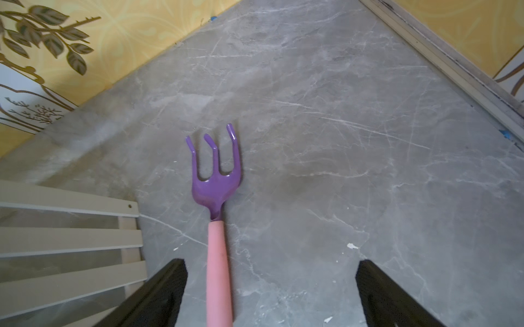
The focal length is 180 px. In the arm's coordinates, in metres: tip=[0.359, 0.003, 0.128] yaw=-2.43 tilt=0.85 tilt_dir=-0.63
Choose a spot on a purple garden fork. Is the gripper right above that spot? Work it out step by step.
Purple garden fork: pixel (217, 184)
Spot straight below the gripper: (295, 254)
Error right in the picture ~ -0.095 m
Error up in the picture ~ 0.075 m
Picture right, in the arm's axes = (cos(yaw), sin(yaw)) = (cos(-2.43), sin(-2.43)) = (-0.757, -0.653)
Picture up, in the arm's axes = (-sin(yaw), cos(yaw)) = (0.653, -0.757)
Move = error right * picture right + error up * picture up = -0.095 * (-0.757, -0.653) + 0.075 * (0.653, -0.757) = (0.121, 0.005) m
New position = tip + move = (0.359, 0.003) + (0.121, 0.005) = (0.480, 0.008) m
Length of the move = sqrt(0.121**2 + 0.005**2) = 0.121 m
Lined up (within 0.02 m)? 0.121 >= 0.02, so no
